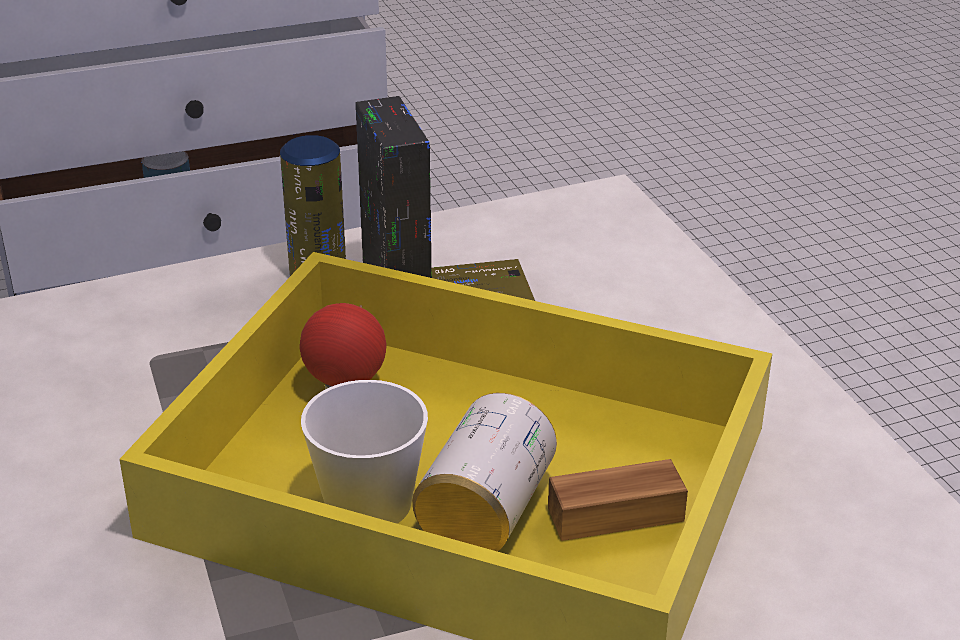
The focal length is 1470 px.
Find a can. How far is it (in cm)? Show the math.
Pixel: (312, 198)
Edges: (284, 206), (342, 202)
Span in the image = sqrt((342 - 284)**2 + (206 - 202)**2) = 58 px
Real span ~ 5.2 cm
Depth = focal length * real span / span in the image = 1470 * 5.2 / 58 = 131.8 cm
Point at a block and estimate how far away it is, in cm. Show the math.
Pixel: (616, 499)
Edges: (549, 509), (686, 488)
Span in the image = sqrt((686 - 549)**2 + (509 - 488)**2) = 139 px
Real span ~ 10.1 cm
Depth = focal length * real span / span in the image = 1470 * 10.1 / 139 = 106.8 cm
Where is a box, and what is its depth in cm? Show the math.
Pixel: (394, 187)
Edges: (391, 97), (399, 270)
Span in the image = sqrt((399 - 391)**2 + (270 - 97)**2) = 173 px
Real span ~ 14.7 cm
Depth = focal length * real span / span in the image = 1470 * 14.7 / 173 = 124.9 cm
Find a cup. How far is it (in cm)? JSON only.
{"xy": [366, 431], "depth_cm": 111.5}
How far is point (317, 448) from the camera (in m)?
1.04
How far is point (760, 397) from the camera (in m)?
1.13
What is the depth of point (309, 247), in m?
1.33
